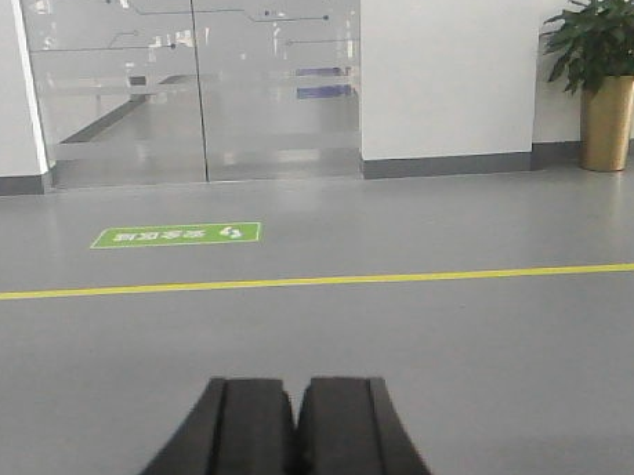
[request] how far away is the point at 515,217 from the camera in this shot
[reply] 300.9 cm
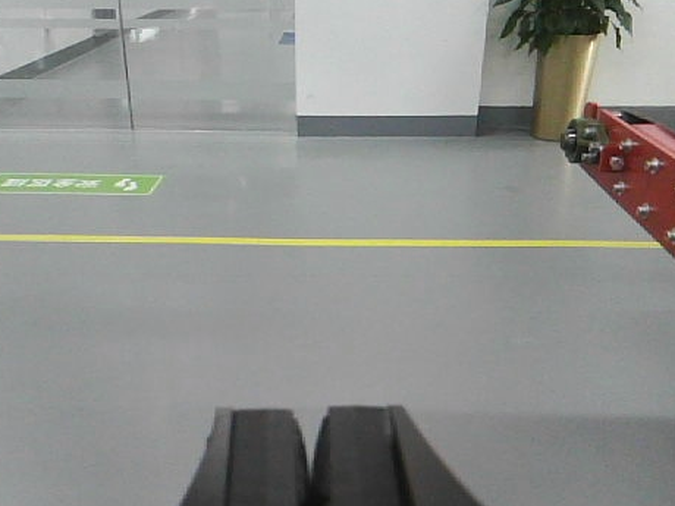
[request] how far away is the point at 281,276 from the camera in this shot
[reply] 226.5 cm
